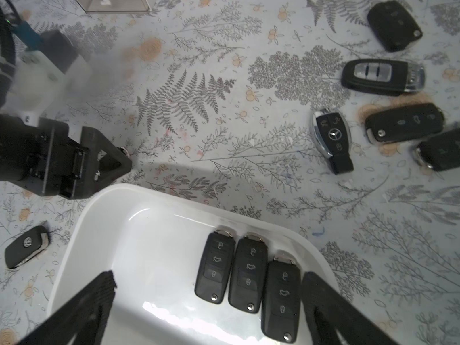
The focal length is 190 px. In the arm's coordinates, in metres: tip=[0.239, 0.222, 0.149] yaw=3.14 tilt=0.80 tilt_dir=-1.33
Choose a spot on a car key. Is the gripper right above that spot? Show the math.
Car key: pixel (251, 255)
Going straight down, the gripper lands at: (235, 259)
Gap right in the image ≈ 0.017 m
Gap up in the image ≈ 0.004 m
Image right, in the arm's axes = (cos(yaw), sin(yaw)) = (cos(3.14), sin(3.14)) = (-1.000, 0.002)
Image up, in the arm's axes = (-sin(yaw), cos(yaw)) = (-0.002, -1.000)
Move = gap right × image right + gap up × image up = 0.017 × (-1.000, 0.002) + 0.004 × (-0.002, -1.000) = (-0.017, -0.004) m
Goal = tip + move = (0.239, 0.222) + (-0.017, -0.004) = (0.222, 0.218) m
Length of the move = √((-0.017)² + (-0.004)²) = 0.017 m
Lined up (within 0.02 m)? 0.017 < 0.02, so yes
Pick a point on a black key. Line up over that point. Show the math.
Black key: pixel (410, 122)
Going straight down, the gripper lands at: (235, 259)
Gap right in the image ≈ 0.186 m
Gap up in the image ≈ 0.127 m
Image right, in the arm's axes = (cos(yaw), sin(yaw)) = (cos(3.14), sin(3.14)) = (-1.000, 0.002)
Image up, in the arm's axes = (-sin(yaw), cos(yaw)) = (-0.002, -1.000)
Move = gap right × image right + gap up × image up = 0.186 × (-1.000, 0.002) + 0.127 × (-0.002, -1.000) = (-0.186, -0.127) m
Goal = tip + move = (0.239, 0.222) + (-0.186, -0.127) = (0.053, 0.095) m
Length of the move = √((-0.186)² + (-0.127)²) = 0.225 m
Lined up before the move (within 0.02 m)? 0.225 ≥ 0.02, so no
